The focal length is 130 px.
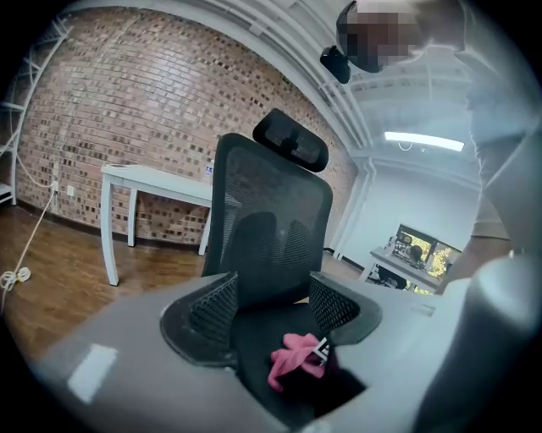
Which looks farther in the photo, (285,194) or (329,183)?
(329,183)

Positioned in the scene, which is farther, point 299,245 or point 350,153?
point 350,153

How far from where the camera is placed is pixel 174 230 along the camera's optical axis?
1068mm

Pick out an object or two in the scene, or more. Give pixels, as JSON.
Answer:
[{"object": "cloth", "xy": [291, 360]}]

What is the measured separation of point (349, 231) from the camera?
2.800 meters

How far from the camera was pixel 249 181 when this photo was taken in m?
0.362

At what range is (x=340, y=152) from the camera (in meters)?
2.235

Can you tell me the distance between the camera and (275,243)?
0.394 metres

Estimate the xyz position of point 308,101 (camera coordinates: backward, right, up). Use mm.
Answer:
(-1439, 521, 1613)

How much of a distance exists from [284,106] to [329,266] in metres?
2.656

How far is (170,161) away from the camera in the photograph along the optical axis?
34.41 inches

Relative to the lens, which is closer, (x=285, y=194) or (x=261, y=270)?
(x=261, y=270)

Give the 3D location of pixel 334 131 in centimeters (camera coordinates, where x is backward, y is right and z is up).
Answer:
(-195.4, 114.1, 149.6)

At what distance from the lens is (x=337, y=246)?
114.18 inches

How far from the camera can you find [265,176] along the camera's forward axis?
39.5cm

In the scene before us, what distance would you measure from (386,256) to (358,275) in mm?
1840

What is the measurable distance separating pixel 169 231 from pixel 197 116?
43.24 inches

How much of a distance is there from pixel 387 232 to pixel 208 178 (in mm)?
3433
